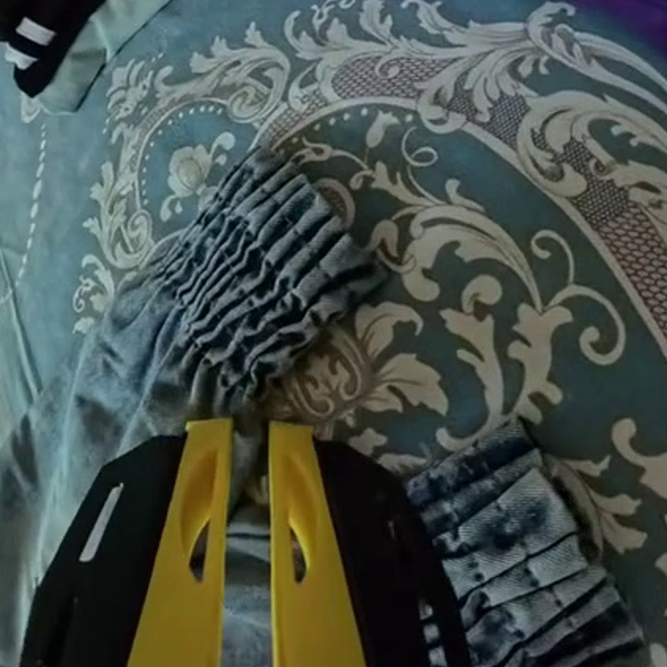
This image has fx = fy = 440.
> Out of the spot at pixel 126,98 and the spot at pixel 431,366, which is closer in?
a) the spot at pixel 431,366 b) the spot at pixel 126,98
a
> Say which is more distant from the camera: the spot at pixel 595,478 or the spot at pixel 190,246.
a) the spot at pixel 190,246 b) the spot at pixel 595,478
a
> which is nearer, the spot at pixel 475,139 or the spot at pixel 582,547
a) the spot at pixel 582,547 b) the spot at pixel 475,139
a
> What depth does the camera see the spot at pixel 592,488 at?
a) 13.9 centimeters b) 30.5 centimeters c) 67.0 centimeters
a
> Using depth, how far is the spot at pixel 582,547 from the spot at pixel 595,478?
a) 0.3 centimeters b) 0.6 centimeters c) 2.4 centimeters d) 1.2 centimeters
c
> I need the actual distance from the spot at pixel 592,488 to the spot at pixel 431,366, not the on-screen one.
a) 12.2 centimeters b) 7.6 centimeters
b
